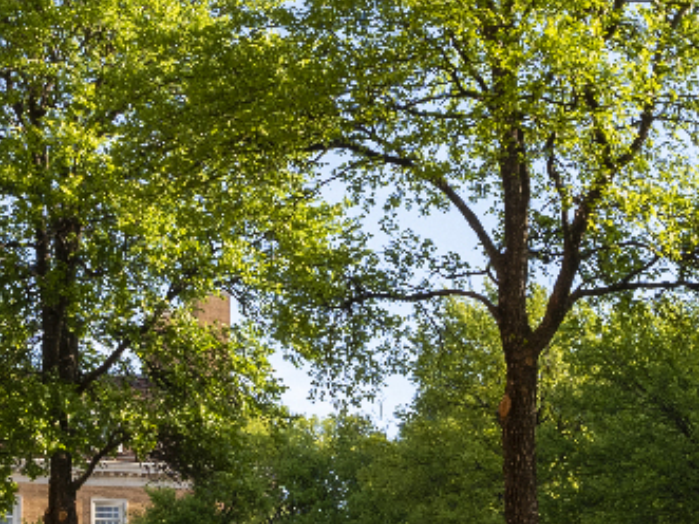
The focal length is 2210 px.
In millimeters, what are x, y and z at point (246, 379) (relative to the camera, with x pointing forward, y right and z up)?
(27393, -1288, -1445)

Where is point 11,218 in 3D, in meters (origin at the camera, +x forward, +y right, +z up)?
(25.68, -3.95, 0.50)

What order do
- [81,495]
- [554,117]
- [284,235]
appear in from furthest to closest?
[81,495], [284,235], [554,117]

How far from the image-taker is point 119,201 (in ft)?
80.1

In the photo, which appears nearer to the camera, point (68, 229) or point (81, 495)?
point (68, 229)

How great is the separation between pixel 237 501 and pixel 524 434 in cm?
1580

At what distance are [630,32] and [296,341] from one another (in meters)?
5.97

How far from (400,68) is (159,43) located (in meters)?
6.03

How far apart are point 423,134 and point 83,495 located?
5344 cm

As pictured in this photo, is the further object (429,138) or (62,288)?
(62,288)

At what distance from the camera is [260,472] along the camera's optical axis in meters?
37.5

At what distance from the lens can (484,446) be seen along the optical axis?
4092 centimetres

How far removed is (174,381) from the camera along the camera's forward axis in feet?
87.5

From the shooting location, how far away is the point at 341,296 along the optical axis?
2191 cm

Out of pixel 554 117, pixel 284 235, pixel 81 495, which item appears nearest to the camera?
pixel 554 117

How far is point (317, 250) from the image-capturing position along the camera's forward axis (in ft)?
72.4

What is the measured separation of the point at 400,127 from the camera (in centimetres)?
2061

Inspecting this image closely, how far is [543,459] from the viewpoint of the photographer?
39.6 m

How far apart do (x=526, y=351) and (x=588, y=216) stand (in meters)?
1.30

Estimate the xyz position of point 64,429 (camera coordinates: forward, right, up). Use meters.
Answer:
(25.17, -3.26, -1.92)

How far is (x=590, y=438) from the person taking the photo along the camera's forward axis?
36.8m

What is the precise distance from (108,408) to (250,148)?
612cm
